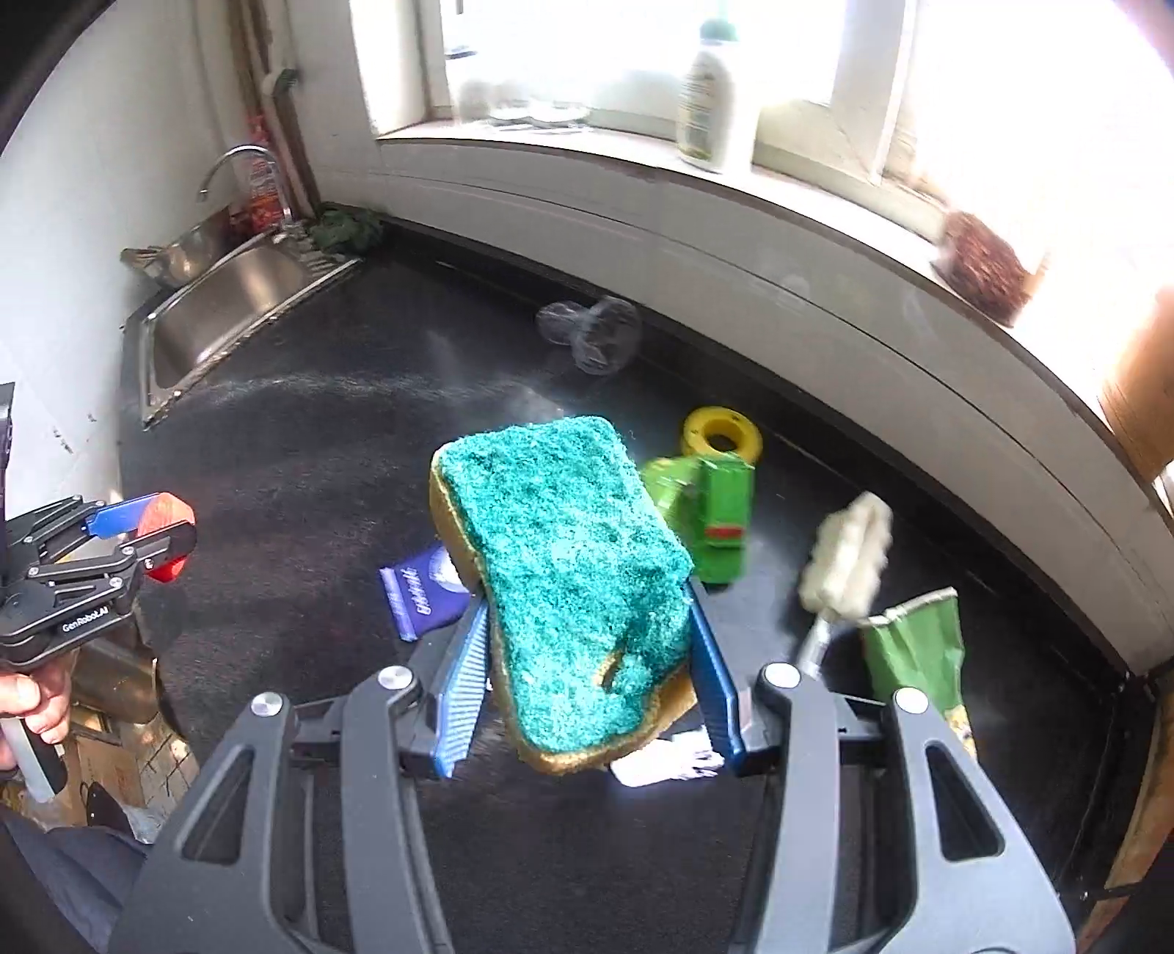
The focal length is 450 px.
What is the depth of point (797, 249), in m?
0.249
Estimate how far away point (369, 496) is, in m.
0.316
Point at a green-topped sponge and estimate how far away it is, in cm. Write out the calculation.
Position in the image: (548, 514)
Opposite edges: (494, 614), (683, 548)
Size in pixels = sqrt((683 - 494)^2 + (614 - 548)^2) = 200 px
Real size ≈ 5.0 cm
Distance from the camera = focal length * real size / size in pixels = 450 * 5.0 / 200 = 11.2 cm
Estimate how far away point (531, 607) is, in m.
0.101
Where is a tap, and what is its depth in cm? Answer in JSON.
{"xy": [271, 160], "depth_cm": 57.5}
